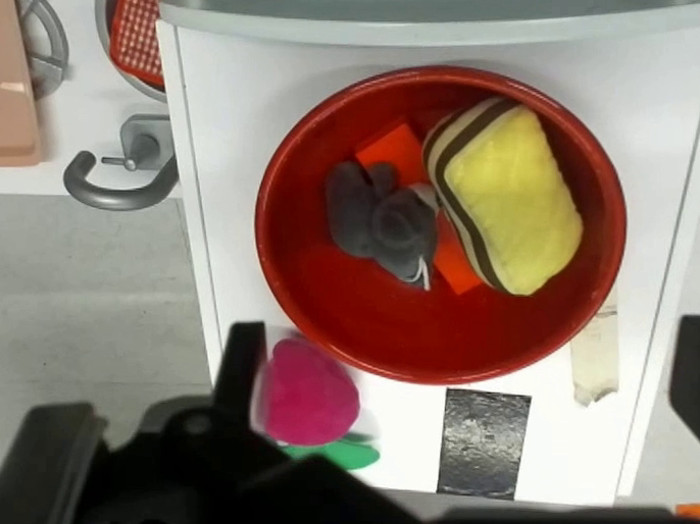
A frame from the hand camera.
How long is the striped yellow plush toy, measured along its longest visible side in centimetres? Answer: 8 centimetres
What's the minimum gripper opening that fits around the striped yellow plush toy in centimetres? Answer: 5 centimetres
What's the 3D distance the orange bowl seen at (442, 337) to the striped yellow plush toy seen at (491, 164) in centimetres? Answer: 11 centimetres
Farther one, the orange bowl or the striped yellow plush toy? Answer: the orange bowl
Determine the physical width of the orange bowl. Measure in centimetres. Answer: 16 centimetres
